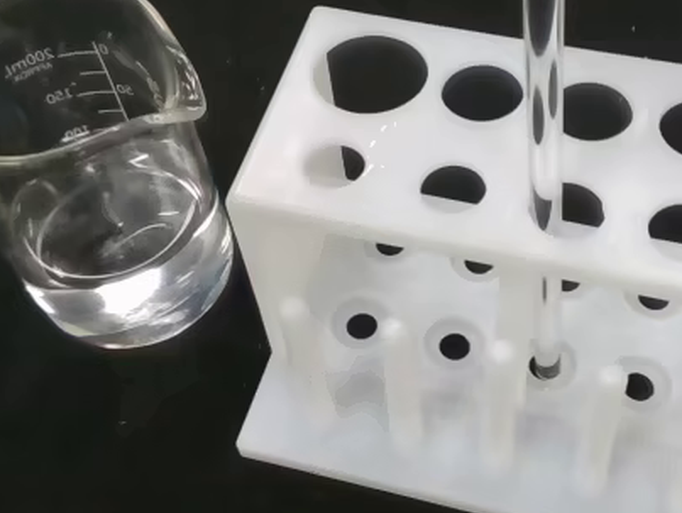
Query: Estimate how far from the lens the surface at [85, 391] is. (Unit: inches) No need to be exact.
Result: 13
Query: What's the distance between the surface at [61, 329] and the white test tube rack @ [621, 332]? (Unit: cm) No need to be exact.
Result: 18
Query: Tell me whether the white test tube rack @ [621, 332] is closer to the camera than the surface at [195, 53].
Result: yes
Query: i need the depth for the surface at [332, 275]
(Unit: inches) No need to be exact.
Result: 13
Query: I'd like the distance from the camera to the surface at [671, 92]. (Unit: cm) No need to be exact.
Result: 26
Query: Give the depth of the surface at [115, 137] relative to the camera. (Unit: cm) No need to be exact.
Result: 26
